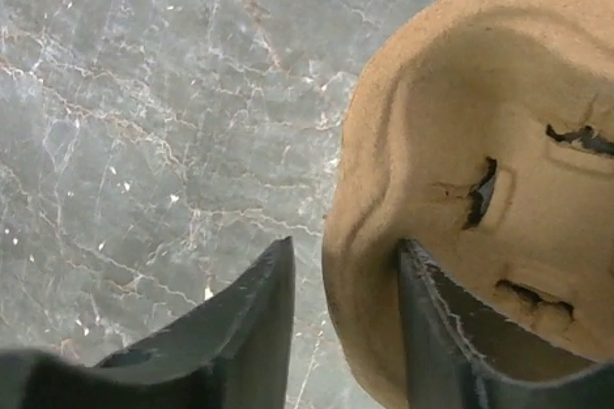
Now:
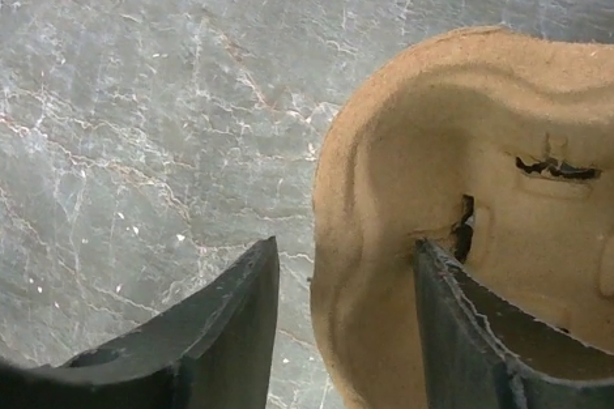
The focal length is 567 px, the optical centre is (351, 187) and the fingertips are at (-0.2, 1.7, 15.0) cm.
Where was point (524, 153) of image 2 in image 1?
[559, 119]
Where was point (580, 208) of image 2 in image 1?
[605, 184]
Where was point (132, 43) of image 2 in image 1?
out of view
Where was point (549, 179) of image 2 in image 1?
[578, 150]
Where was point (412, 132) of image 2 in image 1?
[452, 79]
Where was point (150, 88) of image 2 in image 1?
[160, 41]
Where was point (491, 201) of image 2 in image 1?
[515, 167]
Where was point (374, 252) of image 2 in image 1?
[398, 195]
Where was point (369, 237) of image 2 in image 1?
[396, 179]
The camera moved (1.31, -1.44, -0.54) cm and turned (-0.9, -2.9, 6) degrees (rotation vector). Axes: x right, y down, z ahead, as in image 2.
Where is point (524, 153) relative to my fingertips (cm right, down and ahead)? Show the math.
In image 1: (559, 119)
Lens distortion: small
Corrected for the turn = (559, 119) rotated by (0.9, 2.9, -6) degrees = (584, 85)
Shift in y = 85 - 153 = -68 px
Pixels from centre = 85 - 187 = -102 px
Depth = (focal length * move down - pixels from centre * move ahead) / shift = (567 * (-1.44) - (-102) * (-0.54)) / (-68) = (-816.48 - 55.08) / (-68) = -871.56 / (-68) = 12.8 cm
Right of the camera = (x - centre x) * depth / focal length = (524 - 351) * 12.8 / 567 = 3.9 cm
Down from the camera = (y - centre y) * depth / focal length = (153 - 187) * 12.8 / 567 = -0.8 cm
From the fingertips = (right, down, depth) - fingertips = (3.9, -0.8, 12.8) - (-0.2, 1.7, 15.0) = (4.1, -2.5, -2.2) cm
Is that point where the fingertips would close? no
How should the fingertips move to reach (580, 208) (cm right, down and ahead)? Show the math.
In image 1: (605, 184)
Lens distortion: small
Corrected for the turn = (605, 184) rotated by (0.9, 2.9, -6) degrees = (638, 146)
Shift in y = 146 - 208 = -62 px
Pixels from centre = 146 - 187 = -41 px
Depth = (focal length * move down - pixels from centre * move ahead) / shift = (567 * (-1.44) - (-41) * (-0.54)) / (-62) = (-816.48 - 22.14) / (-62) = -838.62 / (-62) = 13.5 cm
Right of the camera = (x - centre x) * depth / focal length = (580 - 351) * 13.5 / 567 = 5.5 cm
Down from the camera = (y - centre y) * depth / focal length = (208 - 187) * 13.5 / 567 = 0.5 cm
From the fingertips = (right, down, depth) - fingertips = (5.5, 0.5, 13.5) - (-0.2, 1.7, 15.0) = (5.7, -1.2, -1.5) cm
Is that point where the fingertips would close? no
